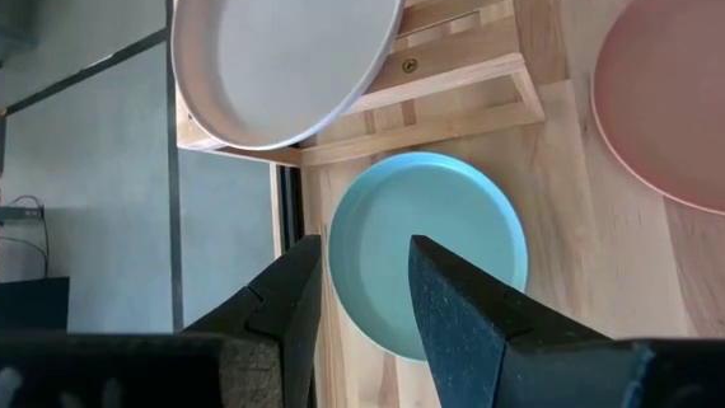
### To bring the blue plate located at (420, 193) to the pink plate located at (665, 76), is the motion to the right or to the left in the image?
right

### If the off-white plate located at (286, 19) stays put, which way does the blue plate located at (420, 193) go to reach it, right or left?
left

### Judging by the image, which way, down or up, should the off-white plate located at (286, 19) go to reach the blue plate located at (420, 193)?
down

